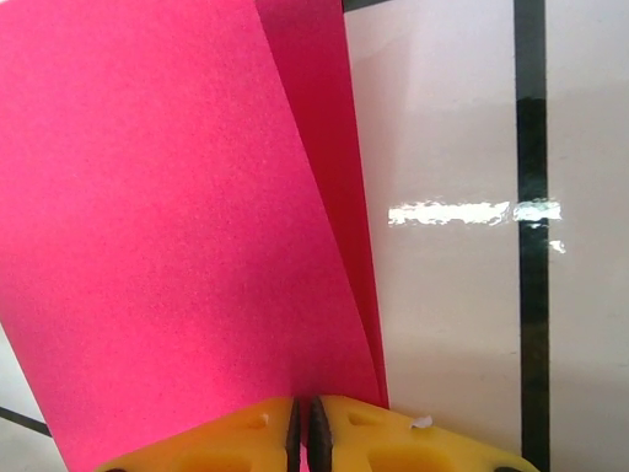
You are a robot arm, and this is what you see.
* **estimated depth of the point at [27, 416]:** 0.152m
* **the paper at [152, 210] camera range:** 0.090m
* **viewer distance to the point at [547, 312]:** 0.070m
